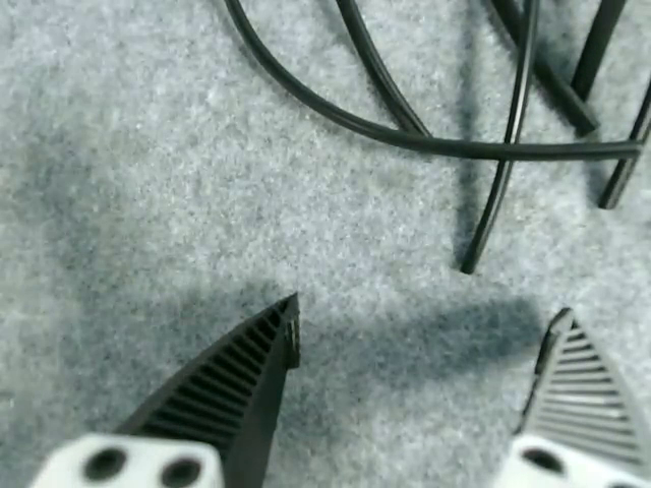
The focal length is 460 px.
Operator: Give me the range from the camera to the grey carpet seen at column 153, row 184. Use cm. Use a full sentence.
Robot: The distance from the camera to the grey carpet seen at column 153, row 184 is 13.9 cm.
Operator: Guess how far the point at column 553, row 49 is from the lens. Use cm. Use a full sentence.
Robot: The camera sees the point at column 553, row 49 at a depth of 12.1 cm.
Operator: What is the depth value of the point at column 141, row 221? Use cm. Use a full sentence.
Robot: The point at column 141, row 221 lies at roughly 14.0 cm from the camera.
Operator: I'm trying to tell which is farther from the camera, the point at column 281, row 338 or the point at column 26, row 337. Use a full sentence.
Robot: Out of the point at column 281, row 338 and the point at column 26, row 337, the one further from the camera is the point at column 26, row 337.
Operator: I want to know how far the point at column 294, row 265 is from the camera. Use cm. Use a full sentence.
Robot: From the lens, the point at column 294, row 265 is about 13.2 cm away.
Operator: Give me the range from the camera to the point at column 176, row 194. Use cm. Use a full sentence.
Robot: From the lens, the point at column 176, row 194 is about 13.8 cm away.
